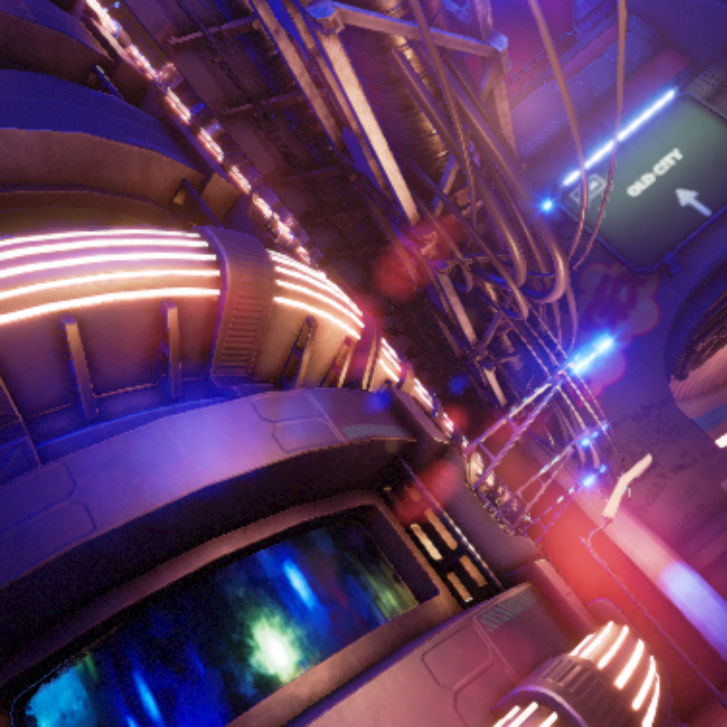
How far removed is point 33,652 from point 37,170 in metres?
5.08

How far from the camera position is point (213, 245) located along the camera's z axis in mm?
5646

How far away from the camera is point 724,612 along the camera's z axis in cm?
1661

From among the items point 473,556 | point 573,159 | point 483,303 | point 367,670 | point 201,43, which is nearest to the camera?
point 367,670

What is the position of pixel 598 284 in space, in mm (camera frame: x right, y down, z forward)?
(10099, -3327, 25567)

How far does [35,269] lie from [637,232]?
2512 cm

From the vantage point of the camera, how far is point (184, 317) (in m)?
5.46

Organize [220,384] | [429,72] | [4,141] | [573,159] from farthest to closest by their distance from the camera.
1. [573,159]
2. [429,72]
3. [4,141]
4. [220,384]

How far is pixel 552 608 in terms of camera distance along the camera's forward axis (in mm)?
5081

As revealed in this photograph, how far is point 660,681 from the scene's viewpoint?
5.08 metres

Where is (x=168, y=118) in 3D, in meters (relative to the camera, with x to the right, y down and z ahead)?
(-2.62, -3.34, 8.98)

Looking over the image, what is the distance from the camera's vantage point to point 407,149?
928 cm

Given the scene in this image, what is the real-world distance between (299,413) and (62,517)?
6.10ft

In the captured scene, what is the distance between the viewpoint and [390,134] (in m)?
9.18

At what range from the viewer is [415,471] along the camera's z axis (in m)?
6.09

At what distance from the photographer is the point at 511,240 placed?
873 cm

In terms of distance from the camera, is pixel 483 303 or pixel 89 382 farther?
pixel 483 303

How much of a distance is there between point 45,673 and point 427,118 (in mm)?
7606

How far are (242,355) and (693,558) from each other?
20204 millimetres

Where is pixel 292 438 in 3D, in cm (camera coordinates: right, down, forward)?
(-54, 61, 493)

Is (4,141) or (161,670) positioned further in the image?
(4,141)

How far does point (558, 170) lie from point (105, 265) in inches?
1162
